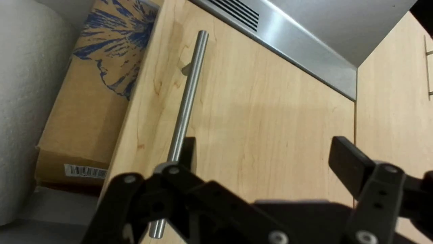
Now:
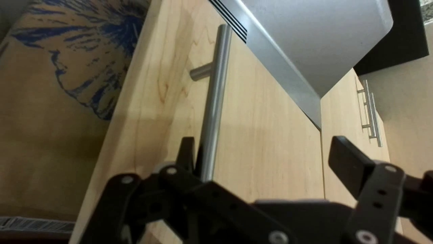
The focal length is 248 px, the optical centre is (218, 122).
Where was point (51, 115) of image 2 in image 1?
[99, 103]
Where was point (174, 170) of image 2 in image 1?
on the gripper
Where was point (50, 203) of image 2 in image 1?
[103, 158]
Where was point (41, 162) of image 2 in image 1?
[95, 132]
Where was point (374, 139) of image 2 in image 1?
out of view
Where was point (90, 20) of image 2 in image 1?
[121, 33]
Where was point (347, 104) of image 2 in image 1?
[405, 69]
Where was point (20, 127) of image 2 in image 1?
[82, 111]
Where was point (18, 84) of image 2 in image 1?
[79, 85]
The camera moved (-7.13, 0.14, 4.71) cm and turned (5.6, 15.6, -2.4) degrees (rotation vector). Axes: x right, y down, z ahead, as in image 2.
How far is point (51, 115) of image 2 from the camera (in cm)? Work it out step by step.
Same point in image 1: (99, 103)
Lens distortion: small
Corrected for the turn = (99, 103) rotated by (-5.6, -15.6, 2.4) degrees = (2, 119)
Parallax in x = 2 − 51 = -49 px
Pixels from centre = 2 − 218 = -216 px
Depth = (focal length × move right − pixels from centre × move ahead) ÷ parallax = (248 × (-7.13) − (-216) × 4.71) ÷ (-49) = (-1768.24 − (-1017.36)) ÷ (-49) = -750.88 ÷ (-49) = 15.3 cm
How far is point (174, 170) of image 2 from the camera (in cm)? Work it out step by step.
Same point in image 1: it moves with the camera, so can't triangulate
Estimated depth ≈ 11.4 cm
